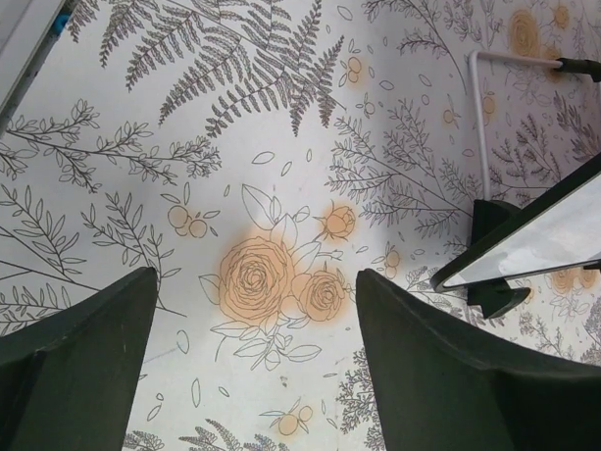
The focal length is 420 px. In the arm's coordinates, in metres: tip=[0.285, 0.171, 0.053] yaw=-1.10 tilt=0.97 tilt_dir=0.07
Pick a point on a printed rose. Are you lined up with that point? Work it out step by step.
Printed rose: pixel (257, 265)
Spot straight below the gripper: (209, 263)
Error right in the image ≈ 0.024 m
Error up in the image ≈ -0.002 m
Image right, in the arm's axes = (cos(yaw), sin(yaw)) = (cos(-1.10), sin(-1.10)) = (0.454, -0.891)
Image up, in the arm's axes = (-sin(yaw), cos(yaw)) = (0.891, 0.454)
Move = error right * image right + error up * image up = 0.024 * (0.454, -0.891) + (-0.002) * (0.891, 0.454) = (0.009, -0.022) m
New position = tip + move = (0.285, 0.171) + (0.009, -0.022) = (0.294, 0.149) m
Length of the move = sqrt(0.009^2 + (-0.022)^2) = 0.024 m
Lined up (within 0.02 m)? 0.024 >= 0.02, so no
